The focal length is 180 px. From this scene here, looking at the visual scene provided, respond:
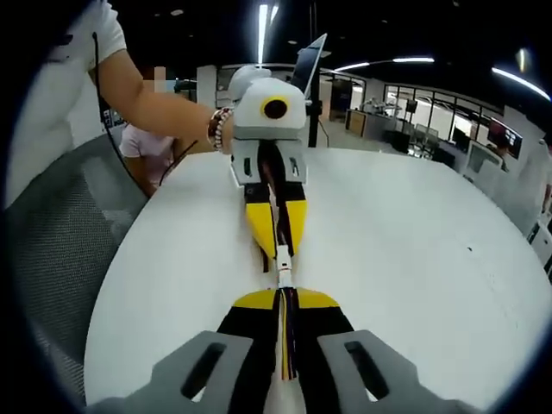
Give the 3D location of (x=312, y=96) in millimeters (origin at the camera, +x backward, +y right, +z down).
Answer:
(-564, 111, -413)

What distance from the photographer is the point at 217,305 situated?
14.9cm

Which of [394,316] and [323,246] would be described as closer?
[394,316]

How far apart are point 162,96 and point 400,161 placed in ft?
2.414

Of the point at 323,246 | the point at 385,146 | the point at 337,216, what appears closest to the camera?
the point at 323,246

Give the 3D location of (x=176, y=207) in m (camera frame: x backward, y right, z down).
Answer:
(-0.276, -0.182, -0.004)

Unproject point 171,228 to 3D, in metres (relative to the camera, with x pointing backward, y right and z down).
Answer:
(-0.231, -0.163, 0.029)

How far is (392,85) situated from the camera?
416.3 cm

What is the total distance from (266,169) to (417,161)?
0.723 metres

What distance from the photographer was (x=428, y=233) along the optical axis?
0.780ft

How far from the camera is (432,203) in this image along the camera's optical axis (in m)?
0.324

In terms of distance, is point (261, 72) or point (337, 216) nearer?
point (261, 72)

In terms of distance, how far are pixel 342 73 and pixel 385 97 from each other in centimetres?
165.5

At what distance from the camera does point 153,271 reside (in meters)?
0.169

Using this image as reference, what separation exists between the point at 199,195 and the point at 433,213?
47.3 cm

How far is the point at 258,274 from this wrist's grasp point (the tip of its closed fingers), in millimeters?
68

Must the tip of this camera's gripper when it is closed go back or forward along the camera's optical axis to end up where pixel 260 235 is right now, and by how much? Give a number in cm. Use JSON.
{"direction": "forward", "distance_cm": 2.0}

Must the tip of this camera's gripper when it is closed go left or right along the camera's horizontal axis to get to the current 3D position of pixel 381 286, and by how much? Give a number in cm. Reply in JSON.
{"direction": "right", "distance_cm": 9.9}

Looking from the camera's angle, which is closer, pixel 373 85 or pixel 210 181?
pixel 210 181

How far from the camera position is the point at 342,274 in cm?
18.4

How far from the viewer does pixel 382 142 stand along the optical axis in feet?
13.285

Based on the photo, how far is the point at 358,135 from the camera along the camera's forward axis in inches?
167.10

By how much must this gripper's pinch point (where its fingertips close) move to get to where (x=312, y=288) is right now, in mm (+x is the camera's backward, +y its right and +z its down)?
(-43, 20, 24)

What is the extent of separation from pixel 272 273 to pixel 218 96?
6.050 meters

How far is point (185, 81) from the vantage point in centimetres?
403.0

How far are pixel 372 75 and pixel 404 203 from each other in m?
6.512

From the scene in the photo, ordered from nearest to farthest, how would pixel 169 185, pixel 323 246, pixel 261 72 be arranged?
pixel 261 72
pixel 323 246
pixel 169 185
